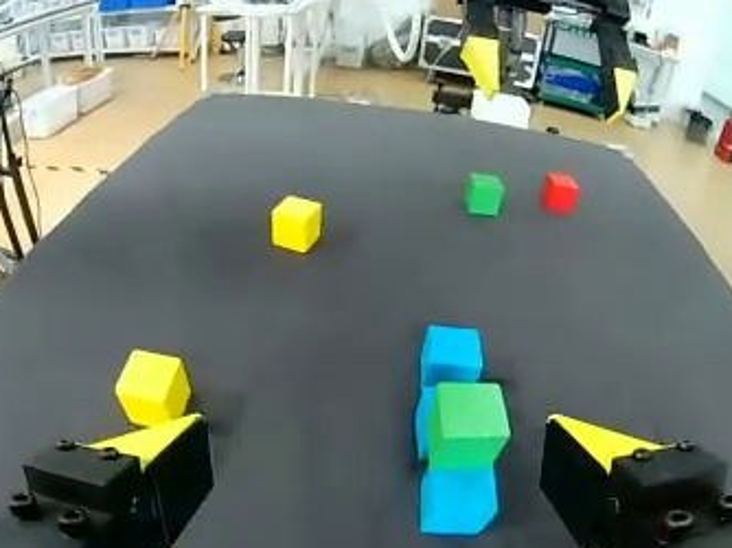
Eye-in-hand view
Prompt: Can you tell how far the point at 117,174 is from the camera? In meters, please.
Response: 0.446 meters

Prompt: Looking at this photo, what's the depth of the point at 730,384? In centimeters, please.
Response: 27.6 centimeters

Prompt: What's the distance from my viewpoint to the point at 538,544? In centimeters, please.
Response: 19.1 centimeters

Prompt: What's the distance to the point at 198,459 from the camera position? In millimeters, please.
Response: 105 millimeters

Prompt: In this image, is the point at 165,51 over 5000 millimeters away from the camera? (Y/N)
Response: N

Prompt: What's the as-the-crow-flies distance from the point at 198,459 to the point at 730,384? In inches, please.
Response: 14.7 inches

